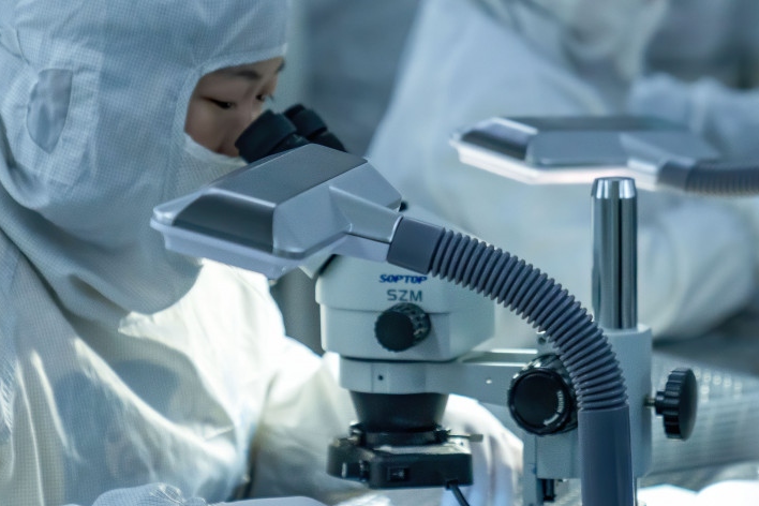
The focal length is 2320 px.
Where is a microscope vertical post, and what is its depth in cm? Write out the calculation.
Position in the image: (615, 254)
Edges: (615, 178), (616, 328)
Apparent size = √((616 − 615)² + (328 − 178)²) = 150 px
Real size ≈ 10.0 cm
Depth = focal length × real size ÷ apparent size = 2320 × 10.0 ÷ 150 = 154.7 cm
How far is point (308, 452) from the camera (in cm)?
194.7
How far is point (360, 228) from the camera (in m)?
1.337
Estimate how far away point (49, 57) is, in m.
1.594
